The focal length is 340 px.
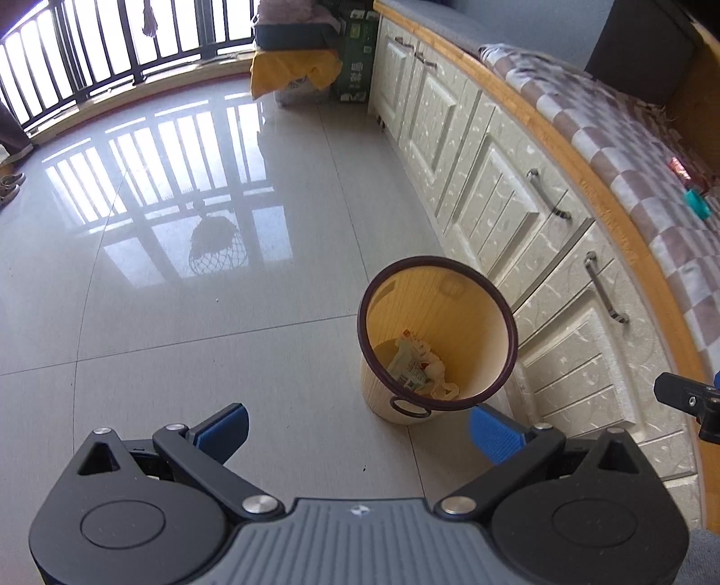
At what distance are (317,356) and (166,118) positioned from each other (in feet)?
4.472

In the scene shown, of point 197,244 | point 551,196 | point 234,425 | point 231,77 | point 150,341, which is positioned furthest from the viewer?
point 231,77

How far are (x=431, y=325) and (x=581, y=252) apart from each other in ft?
1.122

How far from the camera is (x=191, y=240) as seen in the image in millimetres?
816

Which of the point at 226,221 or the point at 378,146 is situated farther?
the point at 378,146

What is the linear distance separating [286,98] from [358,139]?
388mm

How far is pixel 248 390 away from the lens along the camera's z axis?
0.657m

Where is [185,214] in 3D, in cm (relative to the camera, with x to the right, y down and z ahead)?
(-51.8, -33.8, 85.8)

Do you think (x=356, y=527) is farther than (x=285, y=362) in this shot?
No

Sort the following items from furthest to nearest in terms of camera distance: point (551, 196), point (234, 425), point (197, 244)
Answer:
point (197, 244), point (551, 196), point (234, 425)

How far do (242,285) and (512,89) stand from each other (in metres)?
0.692

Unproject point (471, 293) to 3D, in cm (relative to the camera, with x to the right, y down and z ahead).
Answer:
(18.6, -6.0, 53.8)

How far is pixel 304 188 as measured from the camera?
0.930 meters

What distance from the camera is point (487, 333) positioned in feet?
1.766

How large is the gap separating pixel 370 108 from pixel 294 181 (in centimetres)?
51.3

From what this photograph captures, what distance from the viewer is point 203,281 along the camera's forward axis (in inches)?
30.03

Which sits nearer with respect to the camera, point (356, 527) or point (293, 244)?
point (356, 527)

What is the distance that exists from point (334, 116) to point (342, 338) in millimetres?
956

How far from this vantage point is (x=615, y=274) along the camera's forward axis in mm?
324

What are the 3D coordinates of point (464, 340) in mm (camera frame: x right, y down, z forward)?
(197, 22, 612)

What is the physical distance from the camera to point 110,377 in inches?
24.69

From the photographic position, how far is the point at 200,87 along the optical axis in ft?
4.159

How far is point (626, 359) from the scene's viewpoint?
12.74 inches
